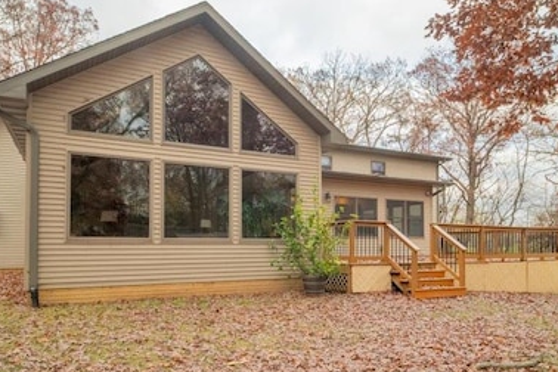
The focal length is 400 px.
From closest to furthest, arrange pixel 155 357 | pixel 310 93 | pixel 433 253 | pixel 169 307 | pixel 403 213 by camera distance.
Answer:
1. pixel 155 357
2. pixel 169 307
3. pixel 433 253
4. pixel 403 213
5. pixel 310 93

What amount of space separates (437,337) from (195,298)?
4.77m

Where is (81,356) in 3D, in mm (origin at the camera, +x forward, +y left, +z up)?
(4353, 2272, -1969)

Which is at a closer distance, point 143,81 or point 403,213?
point 143,81

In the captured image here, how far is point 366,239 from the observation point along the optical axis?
1036 cm

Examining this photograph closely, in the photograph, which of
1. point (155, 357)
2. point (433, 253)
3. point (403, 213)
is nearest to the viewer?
point (155, 357)

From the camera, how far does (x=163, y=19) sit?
8.49 m

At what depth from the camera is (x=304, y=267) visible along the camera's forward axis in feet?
30.0

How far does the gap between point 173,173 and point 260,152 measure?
7.08 feet

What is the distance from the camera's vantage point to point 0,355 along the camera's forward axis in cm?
429

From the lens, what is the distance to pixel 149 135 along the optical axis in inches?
331

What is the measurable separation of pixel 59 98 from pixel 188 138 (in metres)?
2.52

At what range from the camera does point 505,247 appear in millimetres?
11151

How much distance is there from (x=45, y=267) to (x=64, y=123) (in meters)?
2.73

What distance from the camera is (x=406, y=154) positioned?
17.1 m

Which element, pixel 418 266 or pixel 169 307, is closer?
pixel 169 307

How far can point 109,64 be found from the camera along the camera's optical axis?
827 cm

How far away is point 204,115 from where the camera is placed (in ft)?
29.8

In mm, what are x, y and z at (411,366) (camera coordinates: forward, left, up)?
(4286, -1468, -2021)

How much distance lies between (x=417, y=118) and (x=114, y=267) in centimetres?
1970

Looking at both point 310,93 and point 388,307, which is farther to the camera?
point 310,93

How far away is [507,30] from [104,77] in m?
7.43

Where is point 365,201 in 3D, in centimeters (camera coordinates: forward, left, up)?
(1529, -325, -66)
